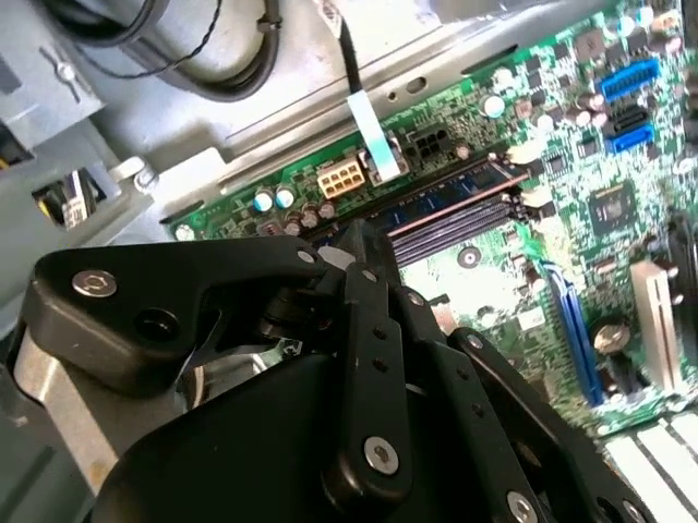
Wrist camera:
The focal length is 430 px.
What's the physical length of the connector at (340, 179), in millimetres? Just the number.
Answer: 19
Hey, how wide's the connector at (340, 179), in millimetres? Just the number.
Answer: 13
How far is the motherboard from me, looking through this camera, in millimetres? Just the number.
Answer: 188
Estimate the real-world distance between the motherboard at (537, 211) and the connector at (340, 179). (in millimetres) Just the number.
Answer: 87
